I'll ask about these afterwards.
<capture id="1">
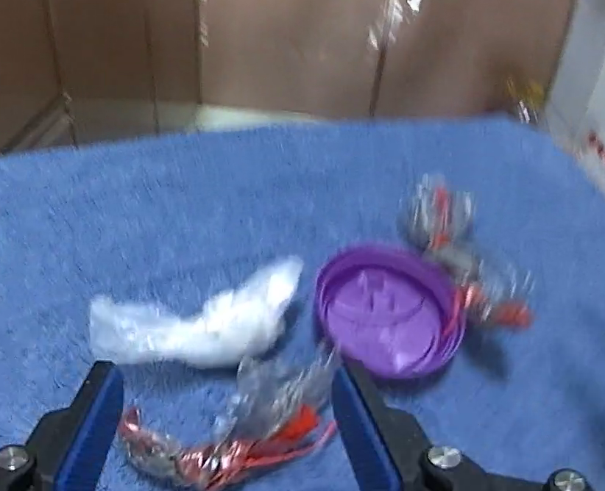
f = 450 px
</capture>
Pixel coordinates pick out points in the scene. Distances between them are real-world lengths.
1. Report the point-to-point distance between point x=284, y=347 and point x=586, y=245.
About 27.9 centimetres, straight-line.
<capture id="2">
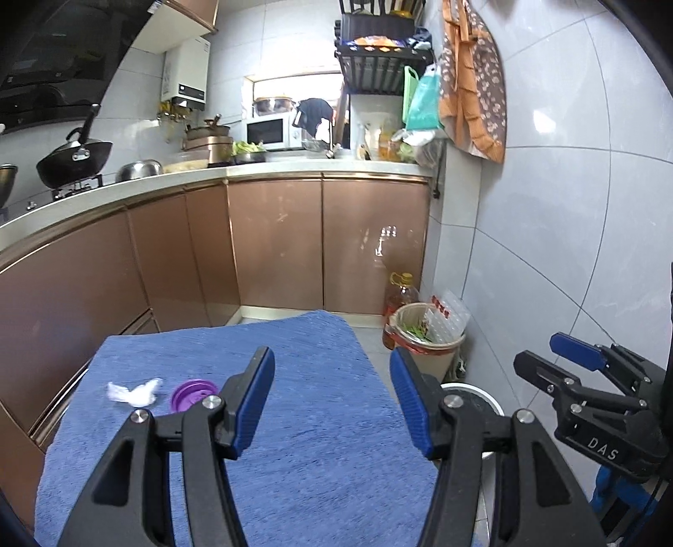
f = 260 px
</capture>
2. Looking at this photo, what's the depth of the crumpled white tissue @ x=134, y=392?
That's 28.5 centimetres.
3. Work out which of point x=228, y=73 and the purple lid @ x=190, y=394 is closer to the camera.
Looks like the purple lid @ x=190, y=394.
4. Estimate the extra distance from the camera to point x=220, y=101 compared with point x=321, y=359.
95.1 centimetres, approximately.
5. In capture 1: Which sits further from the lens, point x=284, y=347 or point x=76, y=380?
Farther: point x=284, y=347
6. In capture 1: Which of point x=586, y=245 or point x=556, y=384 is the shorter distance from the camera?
It looks like point x=556, y=384 is nearer.
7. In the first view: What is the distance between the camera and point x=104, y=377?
The depth is 9.8 centimetres.
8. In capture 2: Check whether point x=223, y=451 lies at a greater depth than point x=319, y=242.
No
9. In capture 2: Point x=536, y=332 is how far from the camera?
It's 46.4 centimetres away.
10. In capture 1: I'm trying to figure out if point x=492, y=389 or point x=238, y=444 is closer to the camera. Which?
Point x=238, y=444 is closest.
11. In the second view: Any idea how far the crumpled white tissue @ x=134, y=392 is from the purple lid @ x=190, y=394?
They're about 10.2 centimetres apart.
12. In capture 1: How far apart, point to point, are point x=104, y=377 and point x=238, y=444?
Around 9.5 centimetres, point to point.
